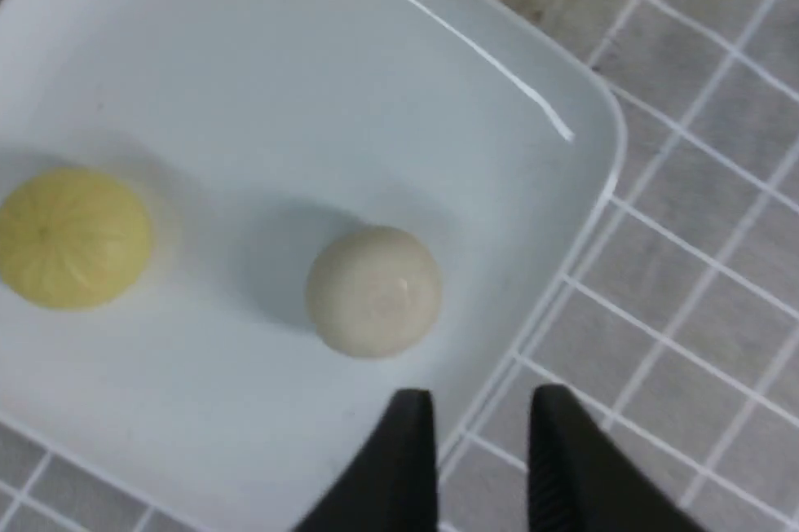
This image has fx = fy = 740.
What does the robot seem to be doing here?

Probably picking or placing round items

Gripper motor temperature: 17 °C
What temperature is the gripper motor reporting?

17 °C

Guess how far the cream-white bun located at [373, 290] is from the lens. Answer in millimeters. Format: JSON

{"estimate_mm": 261}

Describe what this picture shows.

A dark two-fingered gripper is held over a white tray holding a yellow rounded object and a beige round object, with the tray resting on a grey surface marked with a grid of white lines.

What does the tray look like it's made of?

It looks like smooth white plastic.

